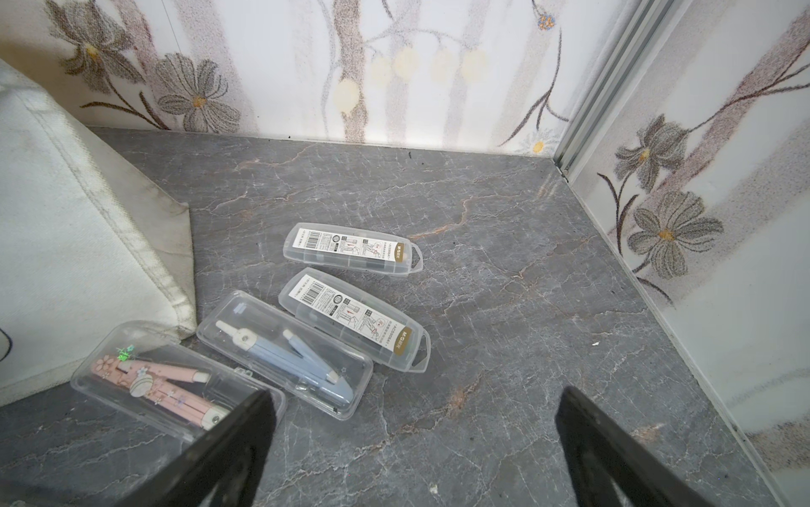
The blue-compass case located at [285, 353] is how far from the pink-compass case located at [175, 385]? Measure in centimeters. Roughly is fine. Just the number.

7

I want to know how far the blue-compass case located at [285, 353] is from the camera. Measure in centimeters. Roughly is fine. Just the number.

23

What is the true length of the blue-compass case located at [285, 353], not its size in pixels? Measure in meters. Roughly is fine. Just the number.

0.14

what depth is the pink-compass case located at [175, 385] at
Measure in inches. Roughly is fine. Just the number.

8

